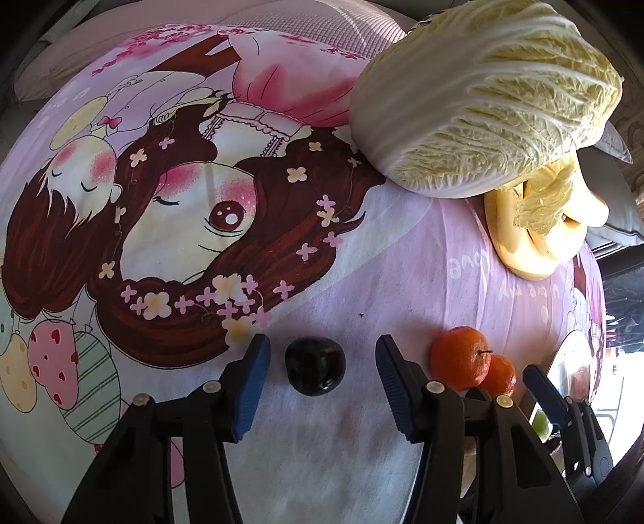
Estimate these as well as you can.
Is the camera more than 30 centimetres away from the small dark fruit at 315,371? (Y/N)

N

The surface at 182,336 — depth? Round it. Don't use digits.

Eleven centimetres

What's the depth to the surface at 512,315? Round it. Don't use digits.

Seventeen centimetres

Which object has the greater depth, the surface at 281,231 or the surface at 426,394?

The surface at 281,231

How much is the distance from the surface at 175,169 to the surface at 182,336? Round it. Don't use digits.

Ten centimetres

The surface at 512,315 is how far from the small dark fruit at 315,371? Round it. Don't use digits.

Eighteen centimetres

